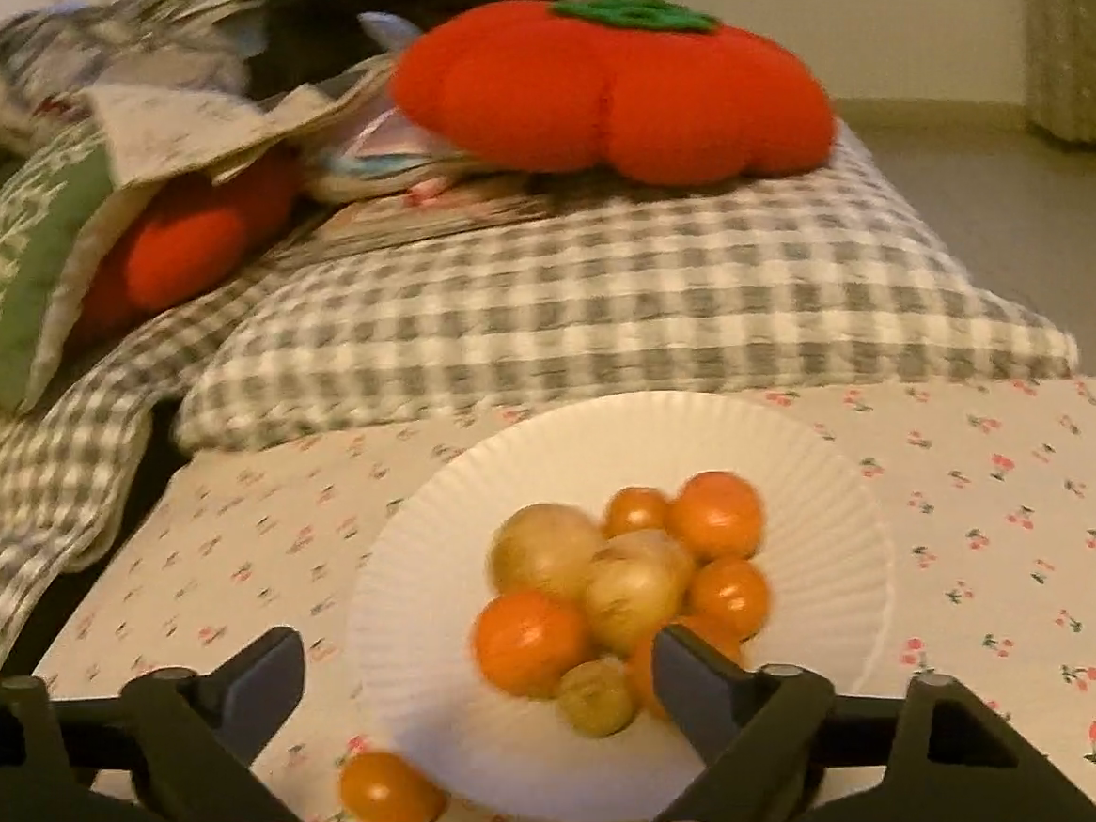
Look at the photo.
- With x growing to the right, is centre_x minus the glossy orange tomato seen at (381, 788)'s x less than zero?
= no
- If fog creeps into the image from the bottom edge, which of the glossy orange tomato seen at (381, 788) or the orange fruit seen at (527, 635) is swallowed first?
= the glossy orange tomato
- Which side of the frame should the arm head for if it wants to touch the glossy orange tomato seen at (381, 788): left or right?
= left
